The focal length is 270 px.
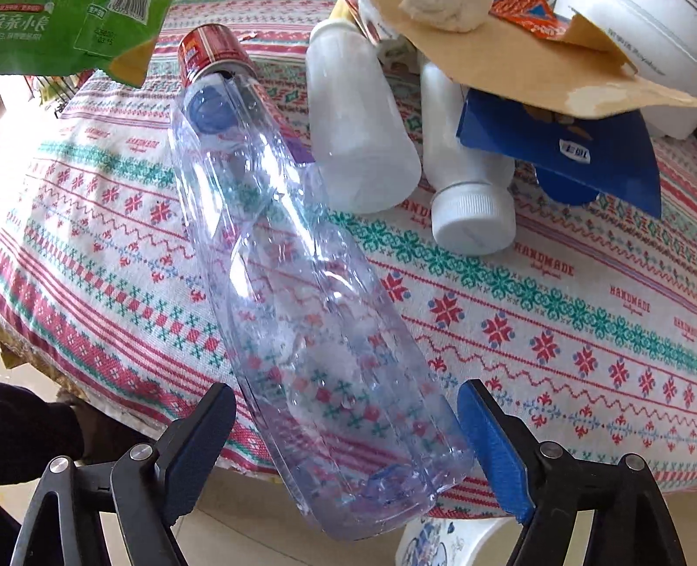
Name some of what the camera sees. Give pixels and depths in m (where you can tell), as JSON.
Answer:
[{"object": "clear plastic bottle", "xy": [305, 283]}, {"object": "white screw cap", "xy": [473, 220], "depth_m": 0.109}]

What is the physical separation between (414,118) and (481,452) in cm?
18.1

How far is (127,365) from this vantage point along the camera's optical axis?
122 millimetres

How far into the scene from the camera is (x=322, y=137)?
119 millimetres

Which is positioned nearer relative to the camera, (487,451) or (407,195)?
(487,451)

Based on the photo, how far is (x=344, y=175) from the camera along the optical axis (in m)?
0.119

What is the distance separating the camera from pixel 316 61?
0.141m

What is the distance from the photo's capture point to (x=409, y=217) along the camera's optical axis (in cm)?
14.5

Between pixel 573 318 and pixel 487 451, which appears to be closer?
pixel 487 451

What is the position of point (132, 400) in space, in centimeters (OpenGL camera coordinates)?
(-11.0, -5.5, -12.2)

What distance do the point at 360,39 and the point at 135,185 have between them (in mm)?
170

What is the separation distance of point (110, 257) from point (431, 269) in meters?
0.176

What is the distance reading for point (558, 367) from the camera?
119mm

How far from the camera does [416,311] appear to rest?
0.428 ft

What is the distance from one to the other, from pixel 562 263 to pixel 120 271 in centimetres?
23.9

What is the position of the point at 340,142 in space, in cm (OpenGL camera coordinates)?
(-0.4, 5.8, -11.0)

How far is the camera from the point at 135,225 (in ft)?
0.484

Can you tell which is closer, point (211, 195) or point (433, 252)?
point (211, 195)
